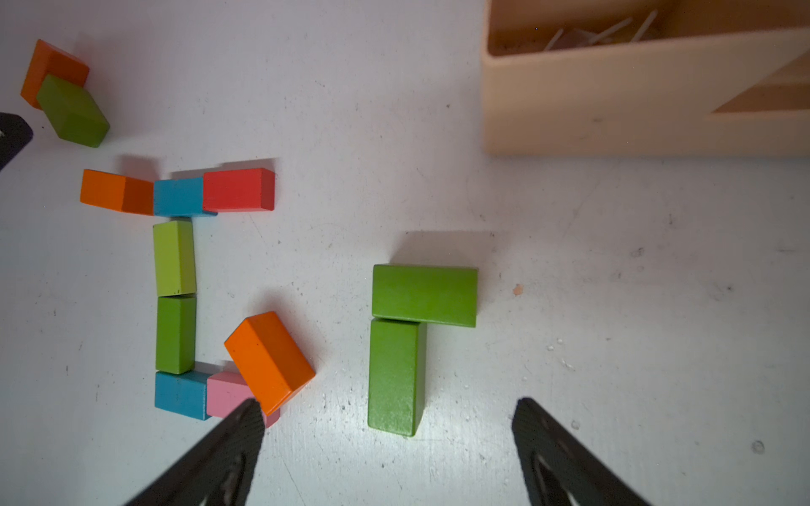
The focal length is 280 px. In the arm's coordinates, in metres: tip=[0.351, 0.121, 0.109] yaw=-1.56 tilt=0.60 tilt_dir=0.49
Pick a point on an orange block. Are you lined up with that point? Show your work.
Orange block: at (271, 362)
Where the gripper would land if lowered vertically: (437, 343)
Error right in the image ≈ -0.110 m
Error up in the image ≈ -0.015 m
Image right, in the arm's axes = (cos(yaw), sin(yaw)) = (cos(-1.56), sin(-1.56)) = (0.011, -1.000)
Image up, in the arm's axes = (-sin(yaw), cos(yaw)) = (1.000, 0.011)
Move = error right × image right + error up × image up = -0.110 × (0.011, -1.000) + (-0.015) × (1.000, 0.011) = (-0.016, 0.110) m
Target = tip + move = (0.351, 0.121) + (-0.016, 0.110) = (0.335, 0.231) m
Length of the move = √((-0.016)² + 0.110²) = 0.111 m
Lined up (within 0.02 m)? 0.111 ≥ 0.02, so no
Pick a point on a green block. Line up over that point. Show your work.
Green block: at (398, 338)
Where the gripper would land if lowered vertically: (437, 343)
Error right in the image ≈ -0.019 m
Error up in the image ≈ 0.007 m
Image right, in the arm's axes = (cos(yaw), sin(yaw)) = (cos(-1.56), sin(-1.56)) = (0.011, -1.000)
Image up, in the arm's axes = (-sin(yaw), cos(yaw)) = (1.000, 0.011)
Move = error right × image right + error up × image up = -0.019 × (0.011, -1.000) + 0.007 × (1.000, 0.011) = (0.007, 0.019) m
Target = tip + move = (0.351, 0.121) + (0.007, 0.019) = (0.358, 0.140) m
Length of the move = √(0.007² + 0.019²) = 0.02025 m
Lined up before the move (within 0.02 m)? 0.02025 ≥ 0.02, so no
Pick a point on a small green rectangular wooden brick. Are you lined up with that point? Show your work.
Small green rectangular wooden brick: at (414, 294)
Where the gripper would land if lowered vertically: (437, 343)
Error right in the image ≈ -0.009 m
Error up in the image ≈ 0.032 m
Image right, in the arm's axes = (cos(yaw), sin(yaw)) = (cos(-1.56), sin(-1.56)) = (0.011, -1.000)
Image up, in the arm's axes = (-sin(yaw), cos(yaw)) = (1.000, 0.011)
Move = error right × image right + error up × image up = -0.009 × (0.011, -1.000) + 0.032 × (1.000, 0.011) = (0.032, 0.009) m
Target = tip + move = (0.351, 0.121) + (0.032, 0.009) = (0.383, 0.130) m
Length of the move = √(0.032² + 0.009²) = 0.033 m
Lined up (within 0.02 m)? 0.033 ≥ 0.02, so no
